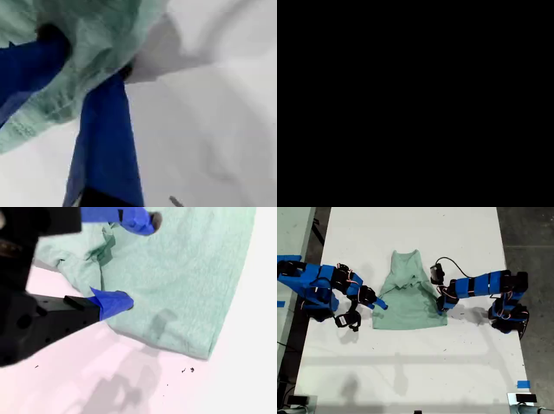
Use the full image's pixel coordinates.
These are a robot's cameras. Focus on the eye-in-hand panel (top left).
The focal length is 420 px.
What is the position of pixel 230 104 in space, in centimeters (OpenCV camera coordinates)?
(3.1, 0.0, 14.9)

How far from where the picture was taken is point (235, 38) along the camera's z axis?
0.134m

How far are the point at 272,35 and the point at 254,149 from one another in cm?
4.6

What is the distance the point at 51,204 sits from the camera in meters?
0.222

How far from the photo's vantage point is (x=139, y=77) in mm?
153

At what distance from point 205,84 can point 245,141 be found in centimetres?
2.8

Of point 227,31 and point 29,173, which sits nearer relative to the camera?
point 227,31

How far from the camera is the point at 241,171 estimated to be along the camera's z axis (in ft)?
0.555

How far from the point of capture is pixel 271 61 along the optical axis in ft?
0.446

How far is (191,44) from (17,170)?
0.380ft

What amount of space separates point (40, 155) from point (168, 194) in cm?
6.1

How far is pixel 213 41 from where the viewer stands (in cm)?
13.7

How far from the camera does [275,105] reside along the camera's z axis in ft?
0.475

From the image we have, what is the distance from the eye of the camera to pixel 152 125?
0.165m

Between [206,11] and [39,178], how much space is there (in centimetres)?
12.3

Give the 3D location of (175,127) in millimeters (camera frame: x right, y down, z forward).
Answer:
(14, 9, 163)

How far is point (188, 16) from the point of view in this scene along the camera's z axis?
0.132 meters

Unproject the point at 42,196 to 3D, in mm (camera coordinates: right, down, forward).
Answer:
(-49, 48, 217)
